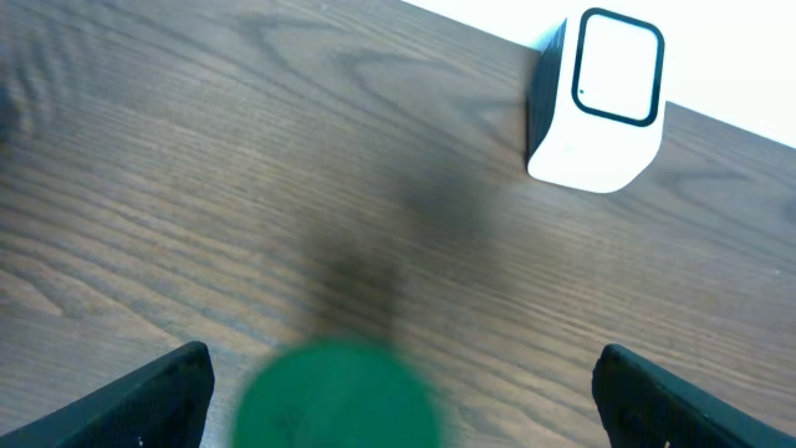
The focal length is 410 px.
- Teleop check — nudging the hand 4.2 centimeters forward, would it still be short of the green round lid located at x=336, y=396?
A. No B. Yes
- B
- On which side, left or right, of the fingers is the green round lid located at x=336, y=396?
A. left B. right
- A
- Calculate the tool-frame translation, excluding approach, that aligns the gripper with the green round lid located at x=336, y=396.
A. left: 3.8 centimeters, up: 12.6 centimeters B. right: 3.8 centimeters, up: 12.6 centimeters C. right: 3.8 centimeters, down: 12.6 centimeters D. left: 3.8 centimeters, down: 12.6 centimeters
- D
